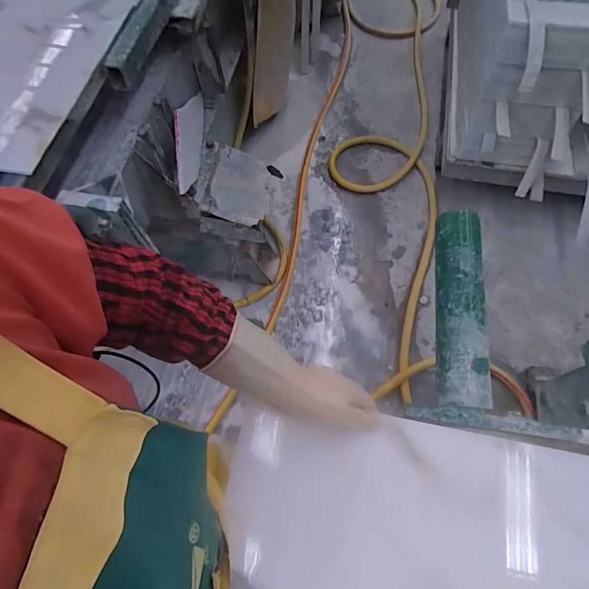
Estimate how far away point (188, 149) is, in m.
1.113
